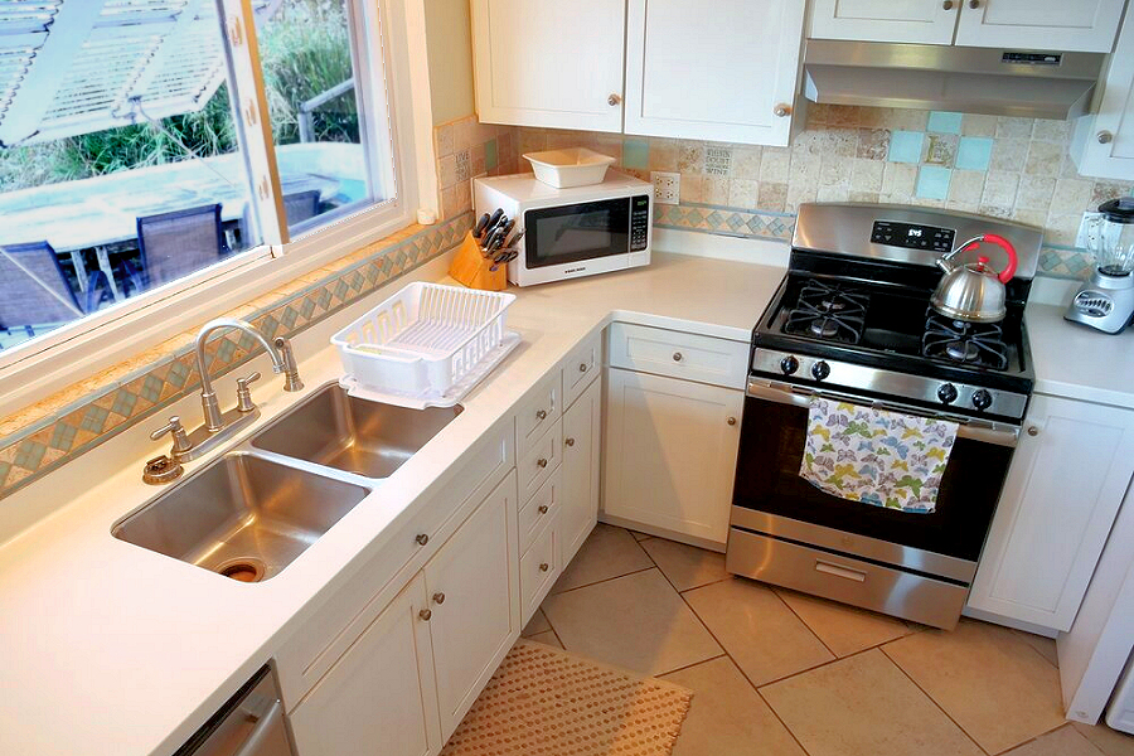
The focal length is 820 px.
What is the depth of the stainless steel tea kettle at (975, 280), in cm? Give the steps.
Endpoints: (977, 235), (976, 323)
Physical span ≈ 24.1 cm
Span in the image = √((977 − 976)² + (323 − 235)²) = 88 px
Distance from the camera = focal length × physical span / span in the image = 820 × 24.1 / 88 = 224.6 cm
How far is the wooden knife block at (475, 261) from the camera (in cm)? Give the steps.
Endpoints: (459, 246), (506, 289)
Physical span ≈ 19.4 cm
Span in the image = √((506 − 459)² + (289 − 246)²) = 64 px
Distance from the camera = focal length × physical span / span in the image = 820 × 19.4 / 64 = 248.6 cm
